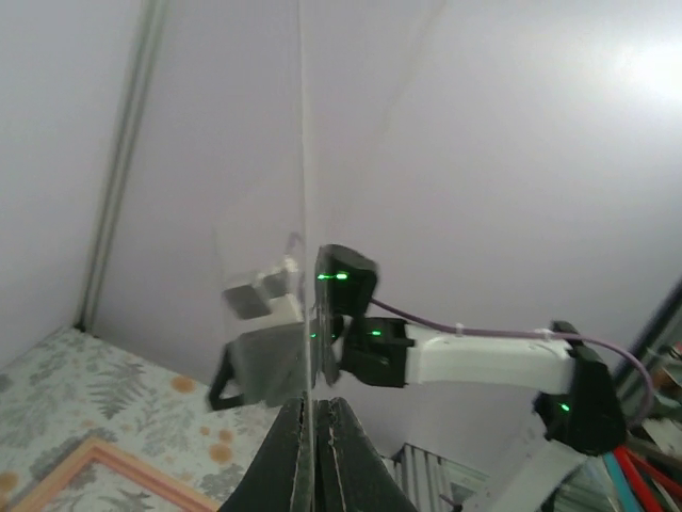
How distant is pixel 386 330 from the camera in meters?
0.53

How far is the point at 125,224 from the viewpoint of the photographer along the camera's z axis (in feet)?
2.85

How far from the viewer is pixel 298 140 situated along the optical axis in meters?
0.80

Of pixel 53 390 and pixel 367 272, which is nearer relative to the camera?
pixel 367 272

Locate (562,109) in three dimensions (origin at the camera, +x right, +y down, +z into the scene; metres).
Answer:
(0.347, -0.231, 0.750)

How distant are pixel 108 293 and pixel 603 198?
94.0 cm

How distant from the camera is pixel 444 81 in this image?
75.0 cm

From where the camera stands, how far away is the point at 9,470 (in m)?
0.59

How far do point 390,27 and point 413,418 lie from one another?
73.7cm

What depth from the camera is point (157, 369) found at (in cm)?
88.3

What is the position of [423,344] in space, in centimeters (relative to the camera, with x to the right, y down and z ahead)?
(9.0, 9.7, 51.8)

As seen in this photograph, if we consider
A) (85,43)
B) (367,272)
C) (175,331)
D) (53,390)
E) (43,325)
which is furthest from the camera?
(175,331)

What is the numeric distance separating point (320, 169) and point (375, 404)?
19.35 inches

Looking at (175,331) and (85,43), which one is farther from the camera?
(175,331)

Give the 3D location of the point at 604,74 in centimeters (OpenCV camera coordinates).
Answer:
(40.1, -27.7, 72.9)

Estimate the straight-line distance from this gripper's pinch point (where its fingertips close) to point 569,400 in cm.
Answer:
49.1

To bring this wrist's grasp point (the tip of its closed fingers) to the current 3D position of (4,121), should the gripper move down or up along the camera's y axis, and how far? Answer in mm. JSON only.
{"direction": "up", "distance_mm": 201}

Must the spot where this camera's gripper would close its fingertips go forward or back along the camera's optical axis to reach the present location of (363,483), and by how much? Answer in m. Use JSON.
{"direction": "back", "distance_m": 0.036}

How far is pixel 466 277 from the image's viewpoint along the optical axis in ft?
2.80

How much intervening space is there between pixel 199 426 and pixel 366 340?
0.46m

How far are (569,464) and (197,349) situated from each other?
689 mm

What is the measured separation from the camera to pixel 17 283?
2.240 feet

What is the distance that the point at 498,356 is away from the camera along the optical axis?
0.51 meters

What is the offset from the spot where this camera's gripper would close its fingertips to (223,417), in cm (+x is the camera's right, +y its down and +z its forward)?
(-21.5, 26.6, 74.8)

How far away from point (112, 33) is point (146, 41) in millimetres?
79

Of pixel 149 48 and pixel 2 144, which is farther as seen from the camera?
pixel 149 48

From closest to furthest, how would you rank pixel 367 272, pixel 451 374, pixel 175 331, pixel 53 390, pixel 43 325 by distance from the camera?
pixel 367 272, pixel 451 374, pixel 53 390, pixel 43 325, pixel 175 331
